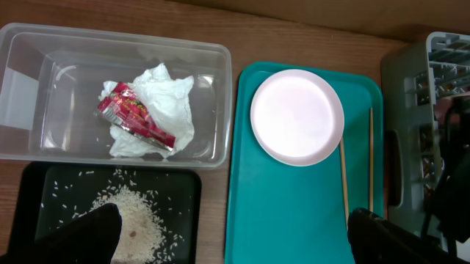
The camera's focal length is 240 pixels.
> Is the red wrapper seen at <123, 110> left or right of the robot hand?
left
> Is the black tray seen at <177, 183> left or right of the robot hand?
left
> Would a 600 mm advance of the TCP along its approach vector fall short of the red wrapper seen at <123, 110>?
no
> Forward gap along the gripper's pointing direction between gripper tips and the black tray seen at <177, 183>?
approx. 269 mm
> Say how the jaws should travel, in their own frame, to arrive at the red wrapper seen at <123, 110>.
179 mm to the left, 62 mm down, 284 mm forward
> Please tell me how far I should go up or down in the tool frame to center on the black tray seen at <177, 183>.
195 mm down
